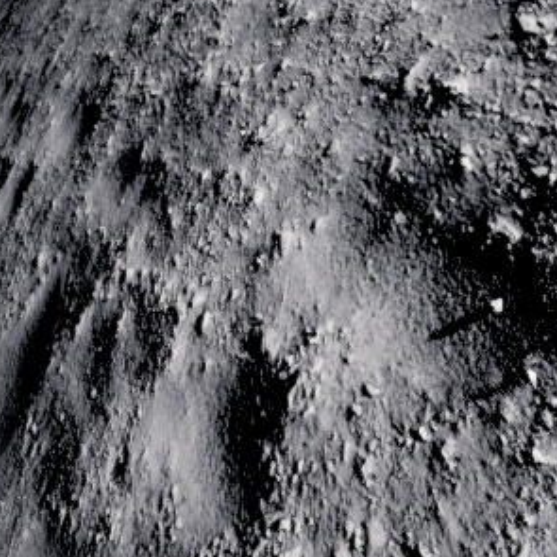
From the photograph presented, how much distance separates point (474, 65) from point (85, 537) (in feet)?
8.42

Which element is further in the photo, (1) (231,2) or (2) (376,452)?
(1) (231,2)

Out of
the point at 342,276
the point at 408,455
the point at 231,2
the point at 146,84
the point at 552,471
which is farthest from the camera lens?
the point at 146,84

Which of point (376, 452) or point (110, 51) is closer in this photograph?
point (376, 452)

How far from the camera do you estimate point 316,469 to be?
216cm

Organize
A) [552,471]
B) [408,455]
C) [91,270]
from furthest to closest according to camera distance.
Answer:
[91,270], [408,455], [552,471]

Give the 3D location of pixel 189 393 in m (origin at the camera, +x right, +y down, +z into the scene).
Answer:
(-0.40, 0.48, 2.71)

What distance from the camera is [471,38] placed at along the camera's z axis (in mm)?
2493

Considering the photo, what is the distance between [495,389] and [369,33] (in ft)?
6.17

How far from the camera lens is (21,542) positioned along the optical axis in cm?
301

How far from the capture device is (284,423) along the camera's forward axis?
232 cm

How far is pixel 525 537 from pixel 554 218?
90cm

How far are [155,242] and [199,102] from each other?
3.39 feet

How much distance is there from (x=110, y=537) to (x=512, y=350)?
178 cm

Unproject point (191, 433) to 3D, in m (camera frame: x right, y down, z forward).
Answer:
(-0.37, 0.62, 2.60)

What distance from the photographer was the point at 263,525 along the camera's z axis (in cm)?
221

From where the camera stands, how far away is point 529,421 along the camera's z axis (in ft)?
5.90

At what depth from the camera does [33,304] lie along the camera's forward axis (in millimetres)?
4131

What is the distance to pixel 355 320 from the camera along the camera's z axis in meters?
2.30

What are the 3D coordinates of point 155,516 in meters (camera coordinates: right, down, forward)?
(-0.50, 0.91, 2.53)

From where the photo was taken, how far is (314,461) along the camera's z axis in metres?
2.18

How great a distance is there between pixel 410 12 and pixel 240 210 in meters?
1.26

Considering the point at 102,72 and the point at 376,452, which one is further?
the point at 102,72
